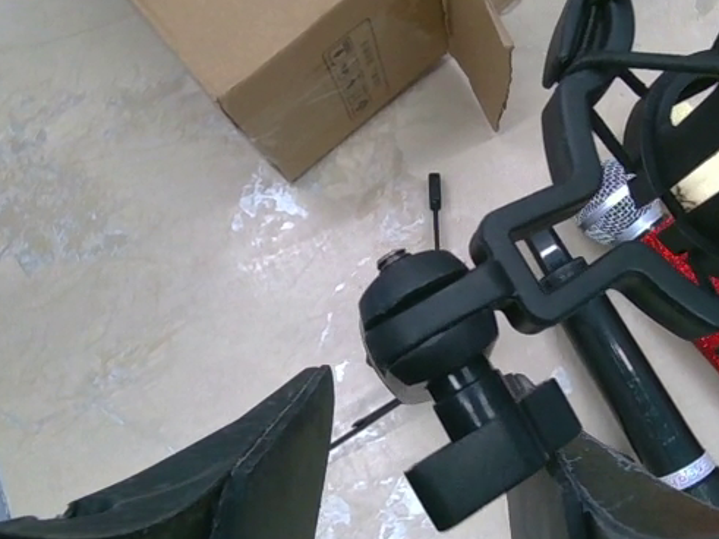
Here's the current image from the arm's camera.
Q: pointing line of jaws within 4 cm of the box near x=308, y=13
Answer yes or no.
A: no
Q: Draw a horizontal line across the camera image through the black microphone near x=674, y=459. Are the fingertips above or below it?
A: In the camera image, the fingertips are above the black microphone near x=674, y=459.
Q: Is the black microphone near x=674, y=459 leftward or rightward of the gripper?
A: Right!
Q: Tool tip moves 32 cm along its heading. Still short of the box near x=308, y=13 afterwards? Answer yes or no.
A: no
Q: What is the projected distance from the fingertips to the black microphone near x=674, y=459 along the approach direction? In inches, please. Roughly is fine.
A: Around 3 in to go.
